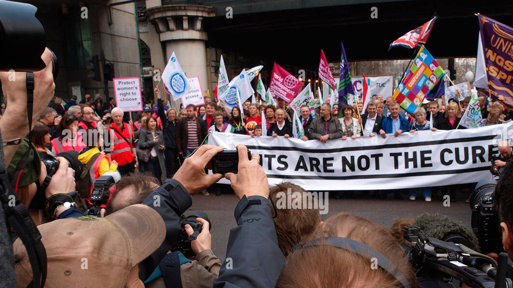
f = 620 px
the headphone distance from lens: 72.5 cm
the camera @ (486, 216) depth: 123.2 cm
